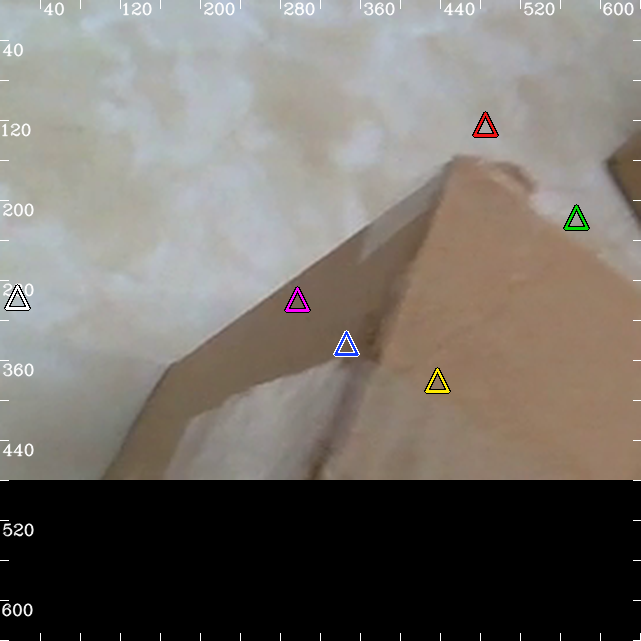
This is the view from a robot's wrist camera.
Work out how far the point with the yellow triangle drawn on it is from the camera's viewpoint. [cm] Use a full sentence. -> The point with the yellow triangle drawn on it has a depth from the camera of 14.0 centimetres.
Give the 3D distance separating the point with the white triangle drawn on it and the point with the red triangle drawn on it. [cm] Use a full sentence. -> The 3D distance between the point with the white triangle drawn on it and the point with the red triangle drawn on it comes to 19.8 centimetres.
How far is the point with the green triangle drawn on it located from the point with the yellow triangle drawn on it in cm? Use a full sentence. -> The actual distance between the point with the green triangle drawn on it and the point with the yellow triangle drawn on it is close to 26.8 centimetres.
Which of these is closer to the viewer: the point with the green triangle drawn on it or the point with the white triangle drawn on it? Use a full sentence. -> The point with the green triangle drawn on it and the point with the white triangle drawn on it differ in depth, and the closer of them is the point with the white triangle drawn on it.
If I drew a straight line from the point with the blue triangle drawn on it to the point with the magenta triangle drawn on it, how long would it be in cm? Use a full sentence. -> In the real scene, the point with the blue triangle drawn on it and the point with the magenta triangle drawn on it are separated by 5.0 centimetres, point to point.
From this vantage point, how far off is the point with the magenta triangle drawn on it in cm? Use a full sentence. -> The estimated depth of the point with the magenta triangle drawn on it from the camera is 19.1 centimetres.
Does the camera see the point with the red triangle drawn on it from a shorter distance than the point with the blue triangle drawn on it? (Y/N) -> N
